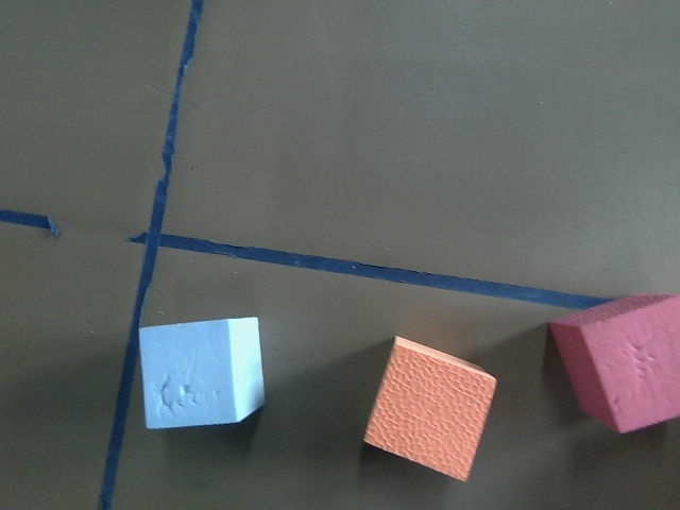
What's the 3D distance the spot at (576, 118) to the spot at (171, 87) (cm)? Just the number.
30.2

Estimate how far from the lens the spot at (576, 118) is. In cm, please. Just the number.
34.4

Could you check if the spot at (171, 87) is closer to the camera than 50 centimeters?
yes

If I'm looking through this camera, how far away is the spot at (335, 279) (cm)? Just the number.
35.4

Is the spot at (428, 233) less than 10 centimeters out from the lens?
no

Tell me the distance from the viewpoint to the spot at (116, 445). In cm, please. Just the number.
36.2

